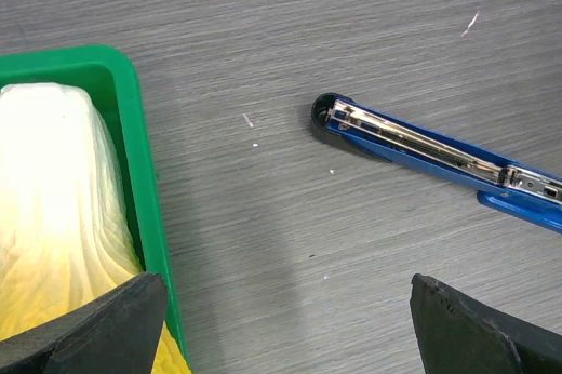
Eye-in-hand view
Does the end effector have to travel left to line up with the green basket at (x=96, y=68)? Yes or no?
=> Yes
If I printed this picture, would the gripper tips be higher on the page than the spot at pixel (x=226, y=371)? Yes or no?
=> Yes.
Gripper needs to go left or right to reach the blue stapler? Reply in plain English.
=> Should be right.
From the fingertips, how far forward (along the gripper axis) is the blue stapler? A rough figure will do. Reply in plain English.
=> Approximately 12 centimetres.
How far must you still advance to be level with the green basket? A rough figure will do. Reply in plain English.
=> Roughly 12 centimetres.
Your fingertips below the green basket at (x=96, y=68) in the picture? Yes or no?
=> Yes.
